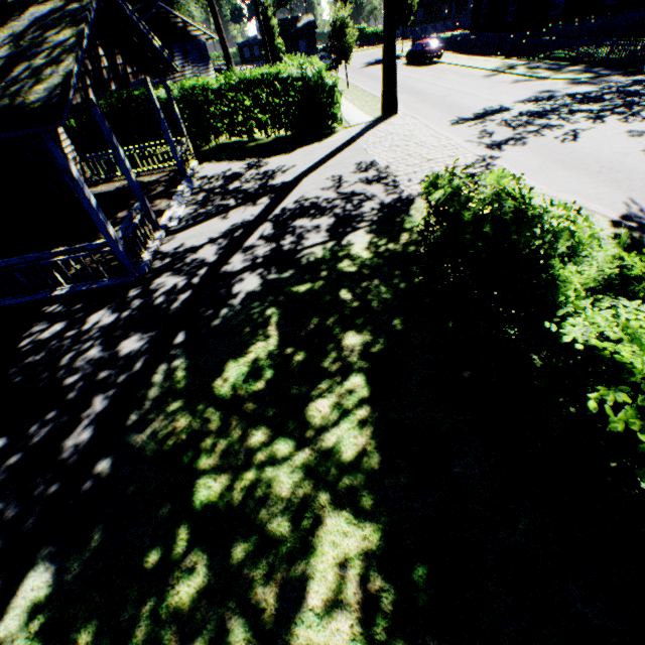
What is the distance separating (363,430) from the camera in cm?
446

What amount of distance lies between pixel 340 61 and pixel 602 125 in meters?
19.5

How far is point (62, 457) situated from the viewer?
4.79 meters

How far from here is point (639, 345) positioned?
231 centimetres

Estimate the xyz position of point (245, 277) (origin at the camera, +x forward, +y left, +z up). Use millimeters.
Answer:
(7703, 1842, 1071)

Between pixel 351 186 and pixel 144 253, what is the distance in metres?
6.77

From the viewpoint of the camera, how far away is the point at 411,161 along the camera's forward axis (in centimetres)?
1179

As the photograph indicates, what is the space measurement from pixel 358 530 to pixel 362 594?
0.55 meters

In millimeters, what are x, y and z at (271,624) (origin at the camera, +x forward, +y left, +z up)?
(3129, 494, -2928)

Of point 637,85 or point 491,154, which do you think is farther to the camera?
point 637,85

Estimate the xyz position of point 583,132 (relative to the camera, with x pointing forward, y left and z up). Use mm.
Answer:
(11703, -9454, 6894)

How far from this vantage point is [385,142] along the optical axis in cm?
1396

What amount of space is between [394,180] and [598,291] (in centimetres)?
837

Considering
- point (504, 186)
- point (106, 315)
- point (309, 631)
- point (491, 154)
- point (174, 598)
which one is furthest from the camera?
point (491, 154)

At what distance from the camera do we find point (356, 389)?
4.97 meters

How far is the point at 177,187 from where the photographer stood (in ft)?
42.8

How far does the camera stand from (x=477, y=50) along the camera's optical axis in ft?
97.3

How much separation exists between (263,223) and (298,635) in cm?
913

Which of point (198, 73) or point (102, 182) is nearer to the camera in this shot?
point (102, 182)

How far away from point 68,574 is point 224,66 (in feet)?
315

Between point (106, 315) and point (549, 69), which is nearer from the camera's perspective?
point (106, 315)

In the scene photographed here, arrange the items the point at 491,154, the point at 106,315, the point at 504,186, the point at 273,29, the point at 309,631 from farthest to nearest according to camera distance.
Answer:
the point at 273,29 > the point at 491,154 > the point at 106,315 > the point at 504,186 > the point at 309,631

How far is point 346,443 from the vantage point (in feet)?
14.3
